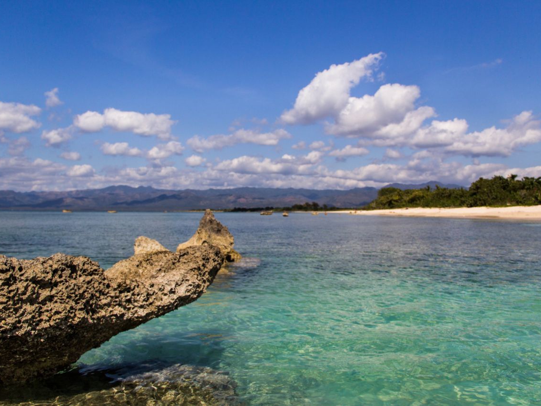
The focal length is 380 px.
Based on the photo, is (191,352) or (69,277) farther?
(191,352)

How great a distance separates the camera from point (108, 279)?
21.5ft

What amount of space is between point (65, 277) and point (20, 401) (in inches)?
81.2

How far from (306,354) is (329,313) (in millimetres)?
3486

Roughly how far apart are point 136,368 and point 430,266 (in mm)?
17871

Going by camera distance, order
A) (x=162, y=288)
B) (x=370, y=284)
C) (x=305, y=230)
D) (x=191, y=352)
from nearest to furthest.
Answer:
(x=162, y=288) < (x=191, y=352) < (x=370, y=284) < (x=305, y=230)

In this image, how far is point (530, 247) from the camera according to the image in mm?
29135

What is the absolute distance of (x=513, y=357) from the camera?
823cm

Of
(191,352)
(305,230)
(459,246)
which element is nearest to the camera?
(191,352)

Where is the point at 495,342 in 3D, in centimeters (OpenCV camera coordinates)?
(535, 332, 907)

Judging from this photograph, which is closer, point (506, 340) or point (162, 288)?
point (162, 288)

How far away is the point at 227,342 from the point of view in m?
9.37

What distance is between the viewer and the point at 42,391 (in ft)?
20.9

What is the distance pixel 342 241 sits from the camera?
38392mm

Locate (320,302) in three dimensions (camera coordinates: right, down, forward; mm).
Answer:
(1737, 3483, 13213)

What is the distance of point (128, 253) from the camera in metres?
28.3

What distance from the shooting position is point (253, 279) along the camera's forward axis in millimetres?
18086

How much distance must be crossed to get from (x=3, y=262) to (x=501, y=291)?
15.8m

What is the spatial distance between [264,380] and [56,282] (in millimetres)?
4114

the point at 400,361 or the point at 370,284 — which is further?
the point at 370,284

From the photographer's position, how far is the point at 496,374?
24.3 ft

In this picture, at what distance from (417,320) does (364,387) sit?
4667mm

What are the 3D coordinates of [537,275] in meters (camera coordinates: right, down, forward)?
(12.43, 3.38, 17.77)
